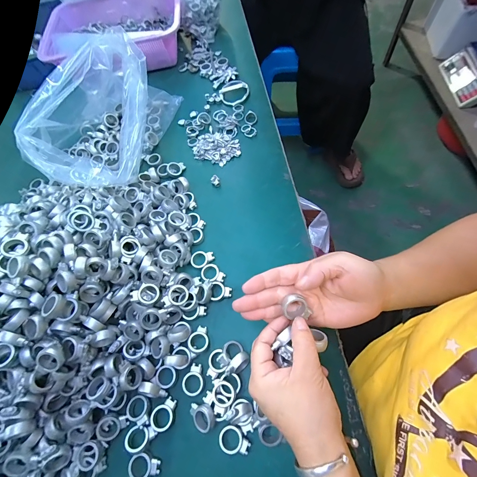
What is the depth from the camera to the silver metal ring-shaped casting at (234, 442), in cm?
28.2
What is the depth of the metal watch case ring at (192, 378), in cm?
30.9
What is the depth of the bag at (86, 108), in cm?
42.3
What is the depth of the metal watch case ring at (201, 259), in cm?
37.2
